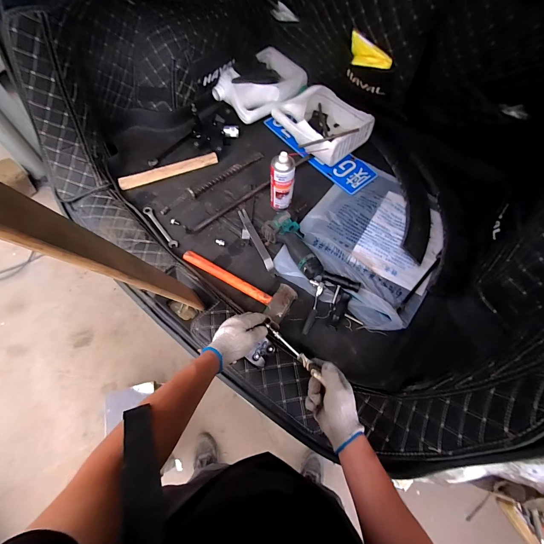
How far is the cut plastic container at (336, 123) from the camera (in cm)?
97.0
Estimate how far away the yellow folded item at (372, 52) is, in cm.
73.8
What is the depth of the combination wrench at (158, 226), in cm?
82.2
